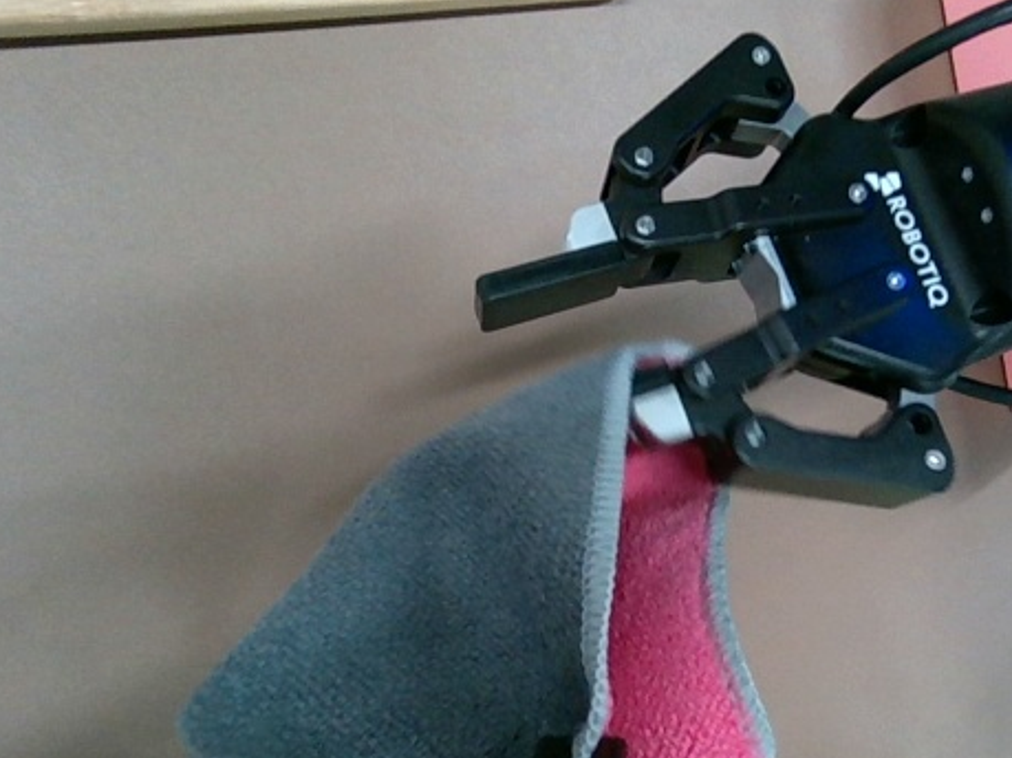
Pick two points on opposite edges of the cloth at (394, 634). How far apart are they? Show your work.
Physical size ≈ 11.6 cm
Edges: (215, 669), (724, 572)
Apparent size = √((724 − 215)² + (669 − 572)²) = 518 px
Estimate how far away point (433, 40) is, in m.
0.353
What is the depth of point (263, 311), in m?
0.327
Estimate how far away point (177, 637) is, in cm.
32.2
